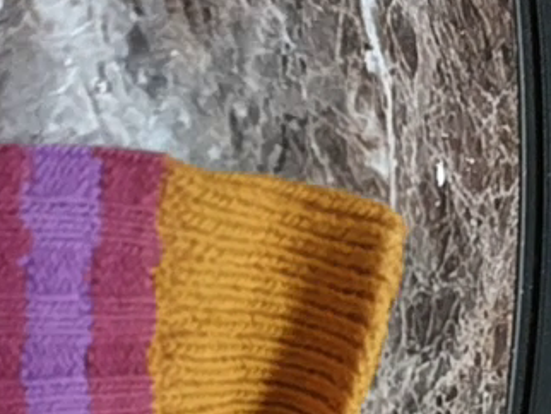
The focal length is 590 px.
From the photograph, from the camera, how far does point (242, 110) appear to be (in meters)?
0.096

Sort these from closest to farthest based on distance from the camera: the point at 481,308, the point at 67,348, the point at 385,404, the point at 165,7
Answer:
the point at 67,348
the point at 165,7
the point at 385,404
the point at 481,308

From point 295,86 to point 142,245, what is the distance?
4.5 cm

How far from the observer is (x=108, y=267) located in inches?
2.80

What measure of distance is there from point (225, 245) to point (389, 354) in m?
0.054

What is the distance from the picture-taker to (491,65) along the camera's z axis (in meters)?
0.152

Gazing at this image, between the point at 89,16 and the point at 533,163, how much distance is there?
136 millimetres

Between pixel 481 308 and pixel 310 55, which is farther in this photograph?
pixel 481 308

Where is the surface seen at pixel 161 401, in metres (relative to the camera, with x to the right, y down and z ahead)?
(-0.015, 0.026, 0.075)

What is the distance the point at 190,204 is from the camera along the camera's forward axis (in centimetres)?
8.1

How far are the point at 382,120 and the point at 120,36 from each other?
0.194 feet

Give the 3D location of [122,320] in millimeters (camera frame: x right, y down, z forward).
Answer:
(-19, 14, 72)

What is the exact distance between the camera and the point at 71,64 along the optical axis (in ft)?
0.254

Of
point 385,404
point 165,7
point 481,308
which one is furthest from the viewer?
point 481,308

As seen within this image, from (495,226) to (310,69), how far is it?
7.5cm

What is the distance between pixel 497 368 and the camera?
15.2 centimetres

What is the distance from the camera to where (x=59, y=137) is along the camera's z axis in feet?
0.250

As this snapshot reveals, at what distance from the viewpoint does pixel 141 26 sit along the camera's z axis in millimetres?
84

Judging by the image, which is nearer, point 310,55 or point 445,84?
point 310,55

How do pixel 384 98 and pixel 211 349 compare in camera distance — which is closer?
pixel 211 349

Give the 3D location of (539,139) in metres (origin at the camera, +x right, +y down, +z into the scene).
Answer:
(0.083, -0.022, 0.172)

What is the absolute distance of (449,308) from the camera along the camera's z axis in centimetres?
13.5

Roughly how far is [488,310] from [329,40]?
8.4cm
